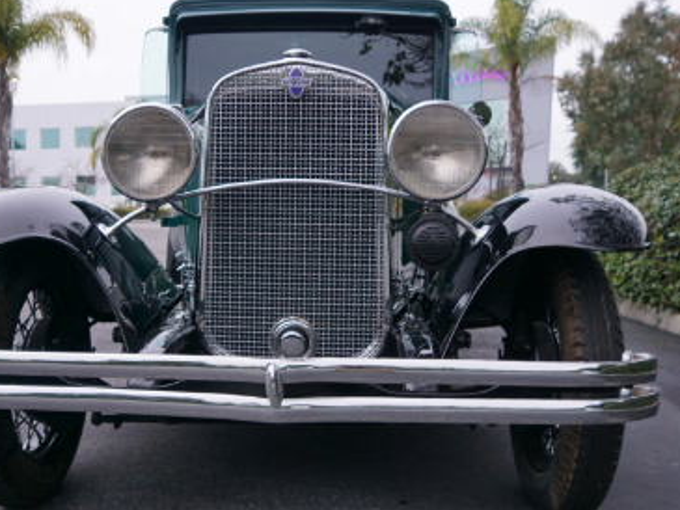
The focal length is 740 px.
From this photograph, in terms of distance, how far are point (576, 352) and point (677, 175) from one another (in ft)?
18.3

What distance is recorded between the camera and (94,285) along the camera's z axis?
269 centimetres

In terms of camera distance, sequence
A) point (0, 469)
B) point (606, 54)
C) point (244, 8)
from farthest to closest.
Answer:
point (606, 54), point (244, 8), point (0, 469)

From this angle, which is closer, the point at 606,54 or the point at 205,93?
the point at 205,93

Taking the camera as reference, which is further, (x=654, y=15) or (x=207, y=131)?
(x=654, y=15)

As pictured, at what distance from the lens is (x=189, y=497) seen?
8.88 feet

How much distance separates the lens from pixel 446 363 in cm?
205

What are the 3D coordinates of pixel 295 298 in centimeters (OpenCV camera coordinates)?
(-16, 15, 257)

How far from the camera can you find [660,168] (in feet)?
25.8

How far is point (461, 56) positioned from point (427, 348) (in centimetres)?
230

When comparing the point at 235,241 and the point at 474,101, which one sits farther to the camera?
the point at 474,101

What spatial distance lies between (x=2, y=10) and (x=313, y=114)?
2116 cm

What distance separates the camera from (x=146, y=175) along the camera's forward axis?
254cm

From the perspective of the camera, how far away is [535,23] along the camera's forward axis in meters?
19.8

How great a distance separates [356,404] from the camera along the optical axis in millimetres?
2038

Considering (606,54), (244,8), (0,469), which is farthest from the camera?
(606,54)

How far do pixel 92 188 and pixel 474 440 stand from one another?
49261 mm

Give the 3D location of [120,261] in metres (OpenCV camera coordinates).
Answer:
(-0.81, 0.02, 2.68)

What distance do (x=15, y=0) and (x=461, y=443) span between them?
21309 millimetres

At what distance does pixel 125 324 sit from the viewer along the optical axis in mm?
2564

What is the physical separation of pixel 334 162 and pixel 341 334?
60cm

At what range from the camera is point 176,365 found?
2006 mm

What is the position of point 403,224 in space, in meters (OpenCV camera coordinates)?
(0.23, -0.12, 2.75)
